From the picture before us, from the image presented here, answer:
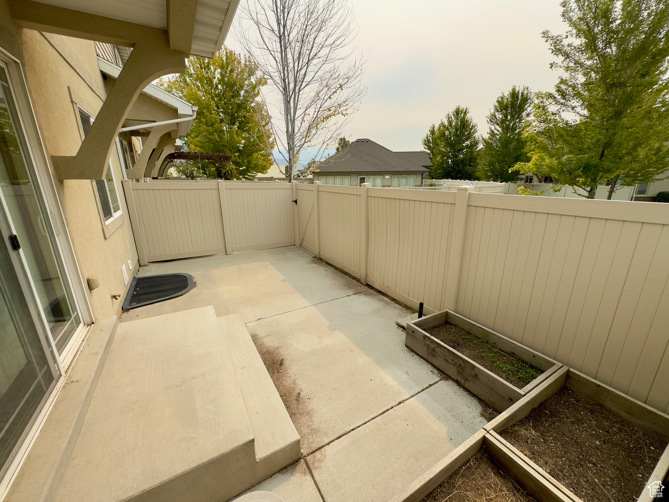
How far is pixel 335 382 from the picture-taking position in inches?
96.6

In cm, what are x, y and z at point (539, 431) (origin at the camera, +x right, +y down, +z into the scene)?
(140, 124, 178)

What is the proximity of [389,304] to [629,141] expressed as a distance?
9.25 meters

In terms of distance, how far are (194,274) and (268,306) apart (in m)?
2.22

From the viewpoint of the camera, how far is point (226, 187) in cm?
613

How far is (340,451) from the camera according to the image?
1.82m

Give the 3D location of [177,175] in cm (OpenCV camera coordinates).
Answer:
(-1423, -682, 2358)

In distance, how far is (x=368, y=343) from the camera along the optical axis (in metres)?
3.02

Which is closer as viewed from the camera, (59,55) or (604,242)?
(604,242)

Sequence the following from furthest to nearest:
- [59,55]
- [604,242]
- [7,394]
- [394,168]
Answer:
[394,168]
[59,55]
[604,242]
[7,394]

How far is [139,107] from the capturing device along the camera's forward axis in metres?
5.09

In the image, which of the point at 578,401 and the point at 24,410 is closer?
the point at 24,410

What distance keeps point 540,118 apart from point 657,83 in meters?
2.51

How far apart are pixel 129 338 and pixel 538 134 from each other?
1234cm

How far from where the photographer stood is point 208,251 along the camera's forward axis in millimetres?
6336

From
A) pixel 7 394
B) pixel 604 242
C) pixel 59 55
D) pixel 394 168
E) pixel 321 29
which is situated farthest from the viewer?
pixel 394 168

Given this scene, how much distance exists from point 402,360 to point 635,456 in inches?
63.6

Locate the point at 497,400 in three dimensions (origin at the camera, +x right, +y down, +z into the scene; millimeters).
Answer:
(1311, 1201, 2084)

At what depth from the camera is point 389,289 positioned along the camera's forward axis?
4184 mm

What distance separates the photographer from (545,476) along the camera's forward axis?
136 centimetres

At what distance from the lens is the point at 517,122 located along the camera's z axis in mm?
18656

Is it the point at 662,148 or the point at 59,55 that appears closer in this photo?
the point at 59,55

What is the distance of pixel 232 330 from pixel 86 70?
4.16 metres
